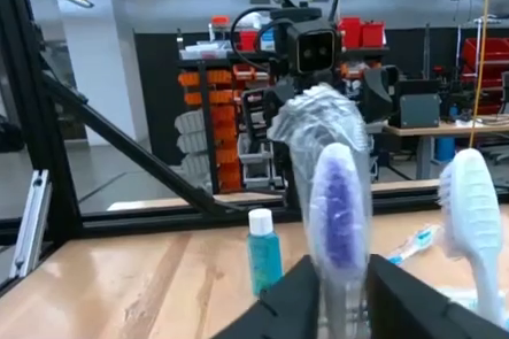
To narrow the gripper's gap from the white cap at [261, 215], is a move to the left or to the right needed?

left

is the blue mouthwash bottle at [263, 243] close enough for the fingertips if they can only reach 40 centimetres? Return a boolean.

true

